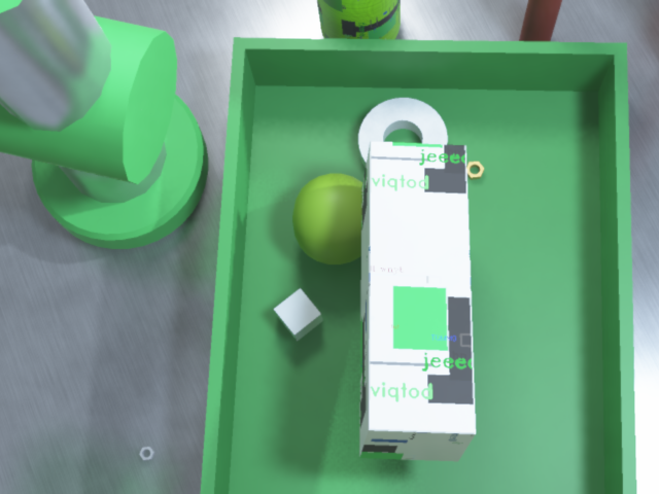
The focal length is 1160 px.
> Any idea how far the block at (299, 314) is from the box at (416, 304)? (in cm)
about 14.6 cm
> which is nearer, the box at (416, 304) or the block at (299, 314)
the box
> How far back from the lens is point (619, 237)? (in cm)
about 84.5 cm
